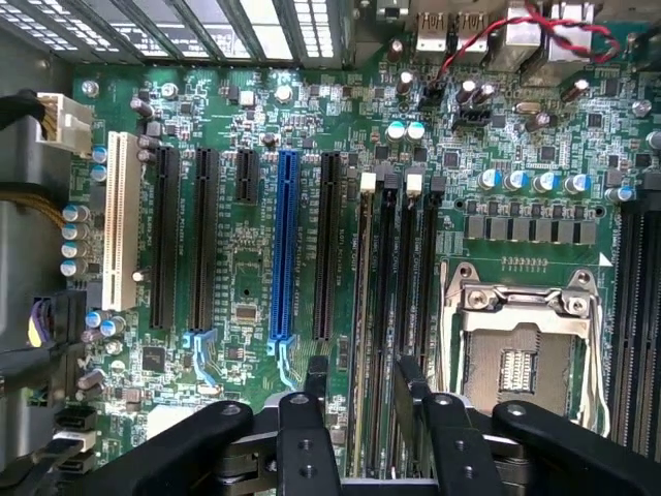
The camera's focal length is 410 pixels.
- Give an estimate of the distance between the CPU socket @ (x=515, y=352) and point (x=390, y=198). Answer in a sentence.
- In the real scene, the CPU socket @ (x=515, y=352) and point (x=390, y=198) are separated by 95 millimeters, point to point.
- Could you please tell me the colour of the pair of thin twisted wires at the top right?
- Red and black
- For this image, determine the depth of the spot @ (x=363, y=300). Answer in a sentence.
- The spot @ (x=363, y=300) has a depth from the camera of 198 millimeters.
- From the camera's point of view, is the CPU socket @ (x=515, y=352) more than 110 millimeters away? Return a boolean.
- true
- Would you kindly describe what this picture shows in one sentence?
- A black two-fingered gripper reaches over a green computer motherboard with several expansion slots, memory slots and a metal-framed CPU socket.
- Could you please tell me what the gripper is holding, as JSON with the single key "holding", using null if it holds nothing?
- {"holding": null}
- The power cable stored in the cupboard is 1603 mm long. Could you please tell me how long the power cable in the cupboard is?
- 1603 mm
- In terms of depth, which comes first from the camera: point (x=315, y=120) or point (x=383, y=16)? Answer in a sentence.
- Of point (x=315, y=120) and point (x=383, y=16), the camera is closer to point (x=383, y=16).
